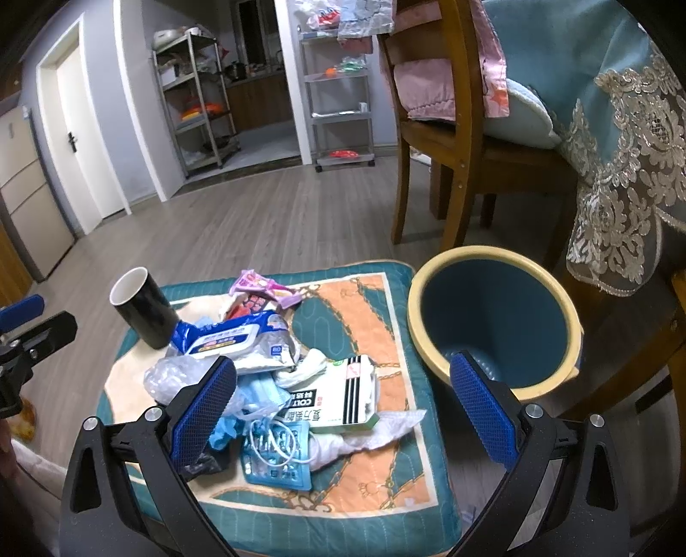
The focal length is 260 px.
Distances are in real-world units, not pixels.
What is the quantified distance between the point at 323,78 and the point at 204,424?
1.492 metres

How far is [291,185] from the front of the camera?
1.335 meters

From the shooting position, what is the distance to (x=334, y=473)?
0.706 ft

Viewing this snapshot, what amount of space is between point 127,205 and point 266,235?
63.49 inches

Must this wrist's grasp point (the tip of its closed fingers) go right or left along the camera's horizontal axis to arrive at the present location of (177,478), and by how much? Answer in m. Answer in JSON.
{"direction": "left", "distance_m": 0.042}

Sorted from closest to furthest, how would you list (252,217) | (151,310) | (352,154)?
1. (151,310)
2. (252,217)
3. (352,154)

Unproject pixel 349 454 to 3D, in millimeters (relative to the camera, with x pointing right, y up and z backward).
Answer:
(6, -177, -230)

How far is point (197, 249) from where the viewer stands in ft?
3.276

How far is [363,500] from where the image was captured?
0.189m

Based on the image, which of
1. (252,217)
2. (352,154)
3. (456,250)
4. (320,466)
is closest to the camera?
(320,466)

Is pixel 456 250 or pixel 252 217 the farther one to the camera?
pixel 252 217

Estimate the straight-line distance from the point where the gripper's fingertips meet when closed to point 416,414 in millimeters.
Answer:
126

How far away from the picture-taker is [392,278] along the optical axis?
1.310ft

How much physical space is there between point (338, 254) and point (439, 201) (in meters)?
0.422

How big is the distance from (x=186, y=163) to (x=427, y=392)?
2.421 meters

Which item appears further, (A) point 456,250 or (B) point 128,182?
(B) point 128,182

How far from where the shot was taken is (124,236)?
1301 mm

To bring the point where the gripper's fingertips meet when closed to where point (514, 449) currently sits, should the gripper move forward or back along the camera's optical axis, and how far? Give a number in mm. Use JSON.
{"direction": "back", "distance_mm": 76}

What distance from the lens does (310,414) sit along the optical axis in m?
0.225

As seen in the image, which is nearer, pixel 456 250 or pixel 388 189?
pixel 456 250

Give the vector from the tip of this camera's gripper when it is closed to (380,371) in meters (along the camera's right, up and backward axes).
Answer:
(0.042, -0.068, -0.168)

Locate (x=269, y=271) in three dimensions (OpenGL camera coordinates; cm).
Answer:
(-24.0, 3.5, -82.6)

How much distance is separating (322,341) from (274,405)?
12.6 cm

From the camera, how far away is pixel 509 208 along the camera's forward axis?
3.186 feet

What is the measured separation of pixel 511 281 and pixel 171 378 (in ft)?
1.616

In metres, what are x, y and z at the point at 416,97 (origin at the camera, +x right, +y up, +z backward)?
(0.146, 0.371, -0.418)

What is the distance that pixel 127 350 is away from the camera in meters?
0.343
